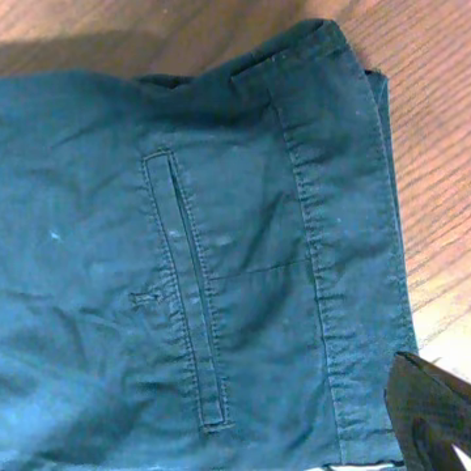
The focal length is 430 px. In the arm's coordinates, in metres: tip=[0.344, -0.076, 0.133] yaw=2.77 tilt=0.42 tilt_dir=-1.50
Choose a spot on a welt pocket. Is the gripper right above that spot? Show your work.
Welt pocket: pixel (185, 301)
Spot straight below the gripper: (222, 286)
Offset right in the picture ≈ -0.020 m
Offset up in the picture ≈ -0.010 m
Picture right, in the arm's axes = (cos(yaw), sin(yaw)) = (cos(2.77), sin(2.77)) = (-0.932, 0.363)
Picture up, in the arm's axes = (-sin(yaw), cos(yaw)) = (-0.363, -0.932)
Move = offset right * picture right + offset up * picture up = -0.020 * (-0.932, 0.363) + (-0.010) * (-0.363, -0.932) = (0.022, 0.002) m
Target = tip + move = (0.344, -0.076) + (0.022, 0.002) = (0.366, -0.074) m
Length of the move = sqrt(0.022^2 + 0.002^2) = 0.022 m
Lined up (within 0.02 m)? 0.022 >= 0.02, so no
